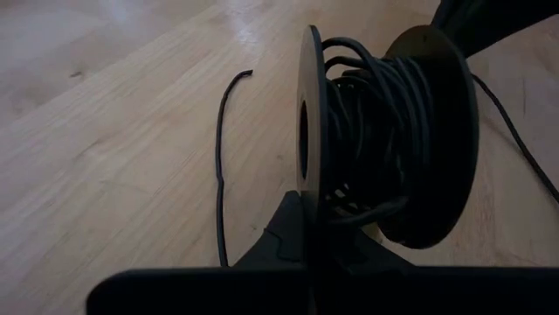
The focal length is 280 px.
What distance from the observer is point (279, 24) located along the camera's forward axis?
22.4 centimetres

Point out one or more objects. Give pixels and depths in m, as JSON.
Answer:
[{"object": "spool", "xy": [383, 150], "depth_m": 0.084}]

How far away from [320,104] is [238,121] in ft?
0.27

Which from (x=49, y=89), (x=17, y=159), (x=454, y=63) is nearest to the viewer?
(x=454, y=63)

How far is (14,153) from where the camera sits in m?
0.13

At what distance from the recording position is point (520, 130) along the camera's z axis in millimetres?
158

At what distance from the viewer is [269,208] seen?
0.12 m

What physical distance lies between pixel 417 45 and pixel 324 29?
15.1 centimetres

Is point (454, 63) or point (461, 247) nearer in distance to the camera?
point (454, 63)

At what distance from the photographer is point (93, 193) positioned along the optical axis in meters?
0.12

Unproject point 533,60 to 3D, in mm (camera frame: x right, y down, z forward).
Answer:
(190, -75, 211)

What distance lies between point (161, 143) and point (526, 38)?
0.976ft

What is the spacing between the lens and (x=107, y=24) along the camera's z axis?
0.21m

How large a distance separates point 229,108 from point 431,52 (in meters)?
0.10

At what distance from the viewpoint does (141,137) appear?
5.38 inches

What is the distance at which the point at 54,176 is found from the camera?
11.9cm

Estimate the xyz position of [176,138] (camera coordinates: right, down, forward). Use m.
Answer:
(-0.051, -0.010, 0.138)

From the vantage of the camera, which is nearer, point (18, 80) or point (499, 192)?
point (499, 192)
